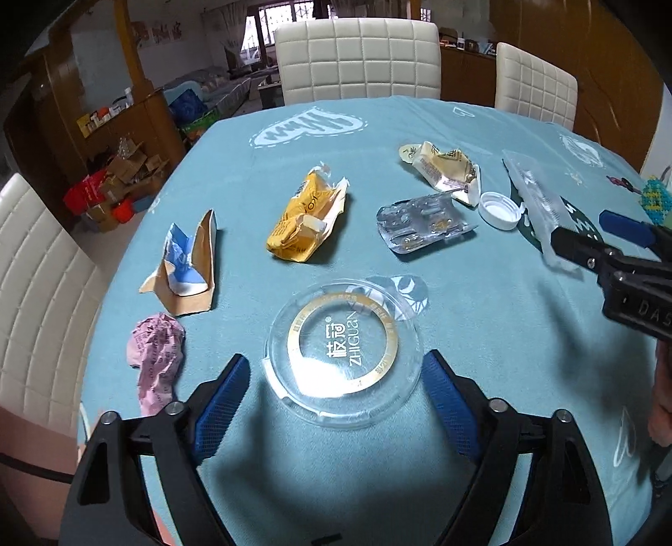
How far does the camera sit from the spot at pixel column 258, row 257?
[1] 181 millimetres
[2] 88 millimetres
1
Work out whether the spot at pixel column 505, row 177 or the spot at pixel column 505, row 234 is the more distant one.
[1] the spot at pixel column 505, row 234
[2] the spot at pixel column 505, row 177
2
I'd like to know the distance between the spot at pixel column 505, row 234 and the spot at pixel column 258, row 257.
[1] 198 millimetres
[2] 420 millimetres
[3] 288 millimetres
1
Compute the depth of the spot at pixel column 182, row 201 in camera coordinates.
[1] 243 millimetres
[2] 511 millimetres
[3] 115 millimetres
1
Say which is more distant from the camera: the spot at pixel column 379, row 432 or the spot at pixel column 410, row 95.
[1] the spot at pixel column 410, row 95
[2] the spot at pixel column 379, row 432
1
Compute the norm of the vector from the spot at pixel column 182, row 201 to the spot at pixel column 379, row 432.
[1] 288 millimetres
[2] 132 millimetres
[3] 625 millimetres
1
How far is the spot at pixel column 505, row 177 from the spot at pixel column 253, row 273?
[1] 569 millimetres
[2] 279 millimetres
2
